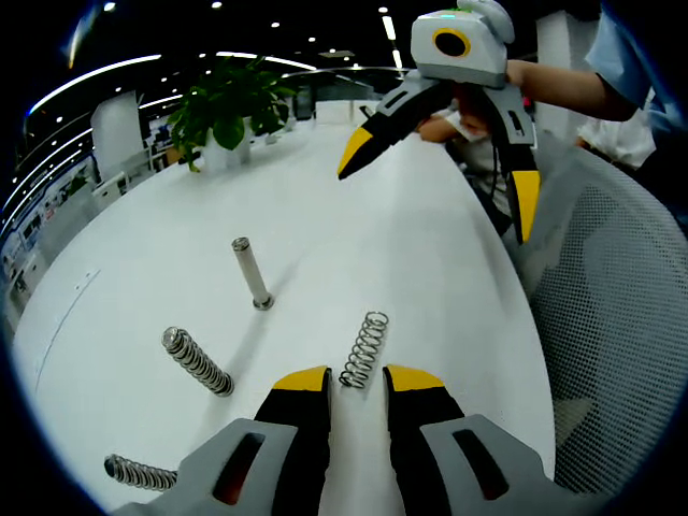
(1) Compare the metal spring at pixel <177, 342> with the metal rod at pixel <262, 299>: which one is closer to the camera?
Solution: the metal spring
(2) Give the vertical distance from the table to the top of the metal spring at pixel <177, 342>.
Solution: 0.058 m
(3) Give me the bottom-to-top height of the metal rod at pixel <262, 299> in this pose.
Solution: 0.058 m
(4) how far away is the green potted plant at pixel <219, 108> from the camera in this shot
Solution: 0.346 m
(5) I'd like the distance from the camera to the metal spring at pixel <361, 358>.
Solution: 0.134 m
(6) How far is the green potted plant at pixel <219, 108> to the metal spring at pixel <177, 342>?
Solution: 0.501 m
